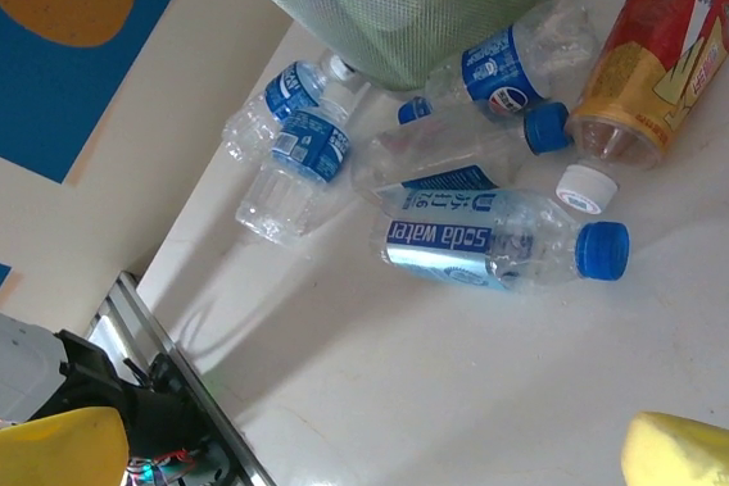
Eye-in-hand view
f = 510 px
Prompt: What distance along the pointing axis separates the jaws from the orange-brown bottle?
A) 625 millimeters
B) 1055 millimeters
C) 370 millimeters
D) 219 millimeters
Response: D) 219 millimeters

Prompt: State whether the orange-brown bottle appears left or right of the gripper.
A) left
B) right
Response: B) right

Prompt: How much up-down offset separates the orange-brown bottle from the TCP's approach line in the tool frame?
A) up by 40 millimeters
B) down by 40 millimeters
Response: A) up by 40 millimeters

